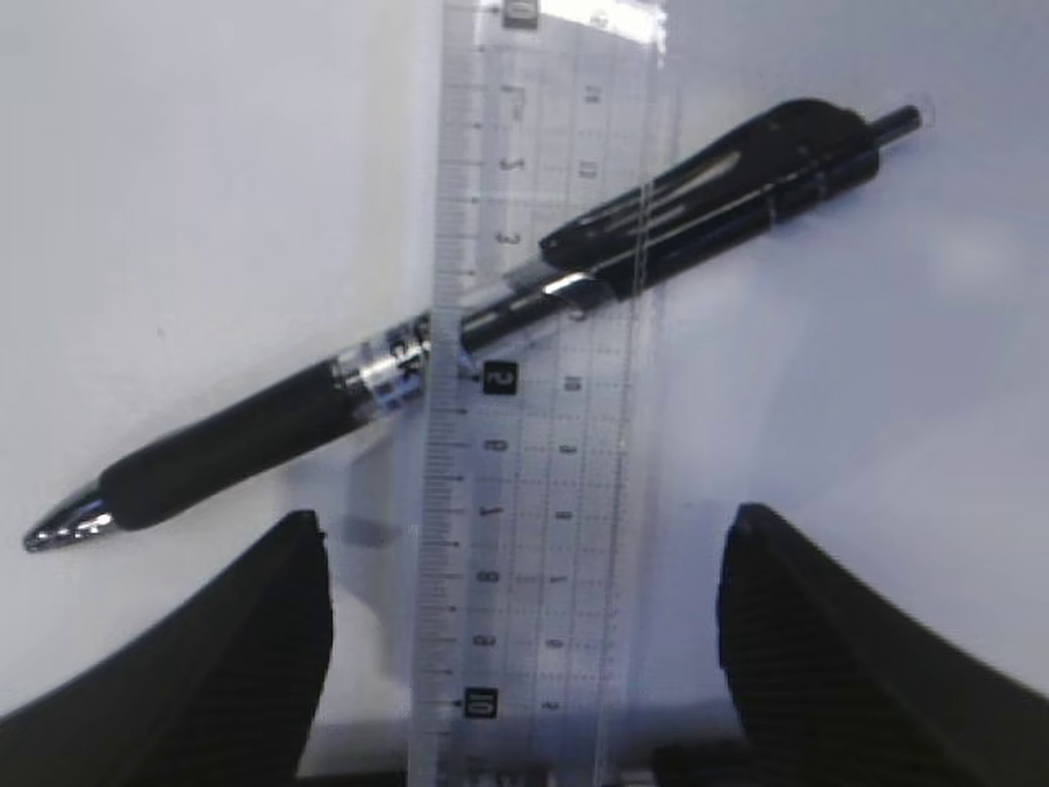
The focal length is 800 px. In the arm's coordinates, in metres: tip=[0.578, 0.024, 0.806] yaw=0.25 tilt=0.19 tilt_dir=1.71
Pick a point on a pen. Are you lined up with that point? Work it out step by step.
Pen: pixel (810, 148)
Going straight down, the gripper lands at: (519, 530)
Gap right in the image: about 0.042 m
Gap up in the image: about 0.056 m
Image right, in the arm's axes = (cos(yaw), sin(yaw)) = (cos(0.25), sin(0.25)) = (0.969, 0.247)
Image up, in the arm's axes = (-sin(yaw), cos(yaw)) = (-0.247, 0.969)
Move = gap right * image right + gap up * image up = 0.042 * (0.969, 0.247) + 0.056 * (-0.247, 0.969) = (0.027, 0.065) m
Goal = tip + move = (0.578, 0.024) + (0.027, 0.065) = (0.605, 0.089) m
Distance to move = sqrt(0.027^2 + 0.065^2) = 0.070 m
Lined up (within 0.02 m)? 0.070 >= 0.02, so no
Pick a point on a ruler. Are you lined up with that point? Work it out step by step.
Ruler: pixel (554, 123)
Going straight down, the gripper lands at: (519, 530)
Gap right in the image: about 0.006 m
Gap up in the image: about 0.060 m
Image right, in the arm's axes = (cos(yaw), sin(yaw)) = (cos(0.25), sin(0.25)) = (0.969, 0.247)
Image up, in the arm's axes = (-sin(yaw), cos(yaw)) = (-0.247, 0.969)
Move = gap right * image right + gap up * image up = 0.006 * (0.969, 0.247) + 0.060 * (-0.247, 0.969) = (-0.009, 0.060) m
Goal = tip + move = (0.578, 0.024) + (-0.009, 0.060) = (0.569, 0.084) m
Distance to move = sqrt((-0.009)^2 + 0.060^2) = 0.061 m
Lined up (within 0.02 m)? 0.061 >= 0.02, so no
